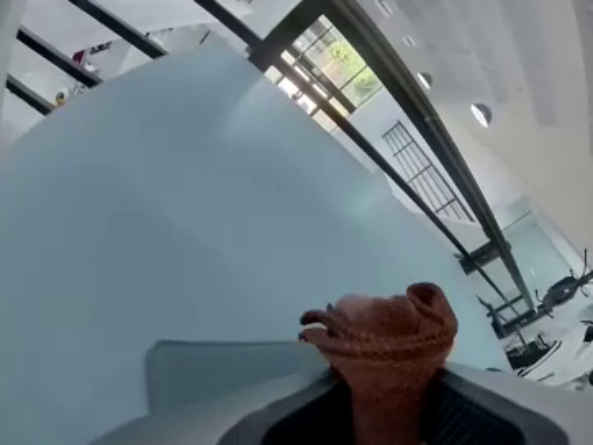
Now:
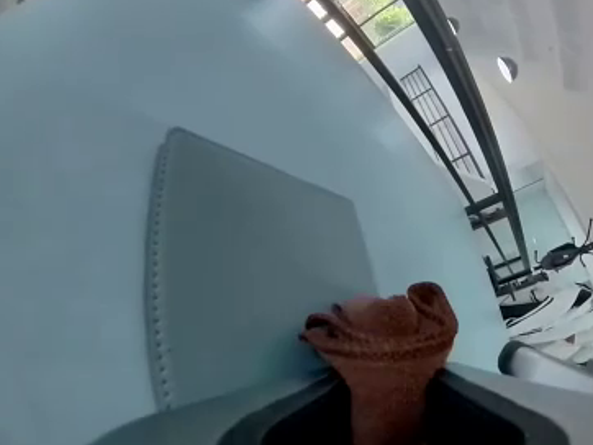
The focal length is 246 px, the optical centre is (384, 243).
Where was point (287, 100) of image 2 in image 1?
[271, 227]
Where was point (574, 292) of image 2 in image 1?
[581, 330]
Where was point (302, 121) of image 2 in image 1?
[289, 248]
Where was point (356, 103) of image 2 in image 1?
[342, 195]
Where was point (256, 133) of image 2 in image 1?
[243, 287]
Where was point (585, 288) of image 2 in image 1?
[591, 325]
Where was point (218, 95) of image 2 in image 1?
[198, 253]
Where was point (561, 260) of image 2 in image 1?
[562, 296]
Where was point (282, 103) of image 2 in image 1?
[267, 234]
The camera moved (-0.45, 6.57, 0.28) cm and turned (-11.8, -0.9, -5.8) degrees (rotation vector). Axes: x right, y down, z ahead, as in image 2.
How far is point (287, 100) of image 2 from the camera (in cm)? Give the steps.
Match in image 1: (271, 227)
Lens distortion: too large to triangulate
Depth by eye ≈ 20.3 cm
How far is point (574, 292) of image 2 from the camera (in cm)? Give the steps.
Match in image 1: (581, 330)
Lens distortion: too large to triangulate
Depth by eye ≈ 87.9 cm
